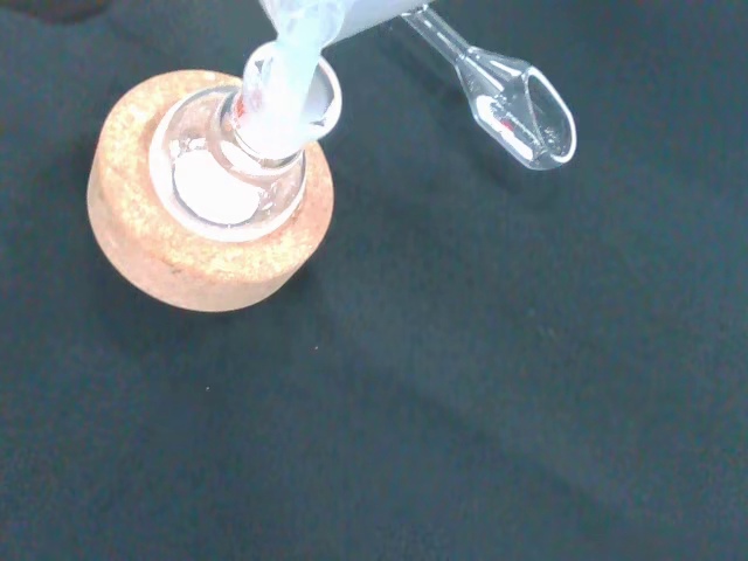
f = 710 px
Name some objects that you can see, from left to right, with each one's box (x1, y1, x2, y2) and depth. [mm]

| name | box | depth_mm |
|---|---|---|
| round-bottom glass flask | [150, 43, 341, 242] | 218 |
| clear glass funnel | [403, 6, 576, 169] | 338 |

